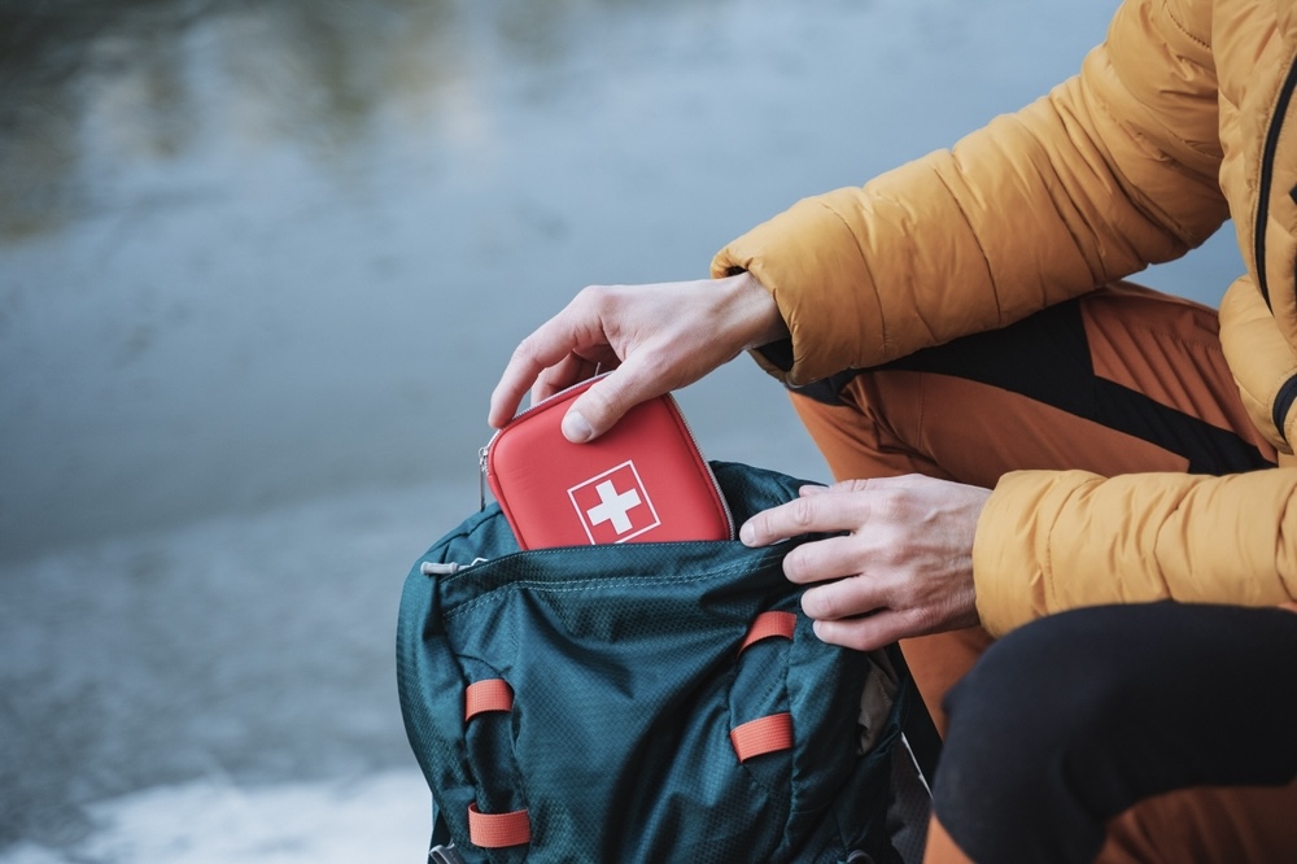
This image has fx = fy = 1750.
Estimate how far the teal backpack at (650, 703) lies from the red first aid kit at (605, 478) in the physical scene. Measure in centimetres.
Around 14.2 centimetres
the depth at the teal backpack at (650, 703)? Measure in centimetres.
Around 93.5 centimetres
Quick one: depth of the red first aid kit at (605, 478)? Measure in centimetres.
Around 100.9 centimetres
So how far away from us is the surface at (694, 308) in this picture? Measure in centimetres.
Around 105.5 centimetres
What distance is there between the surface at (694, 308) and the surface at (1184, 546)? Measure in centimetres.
Around 32.6 centimetres
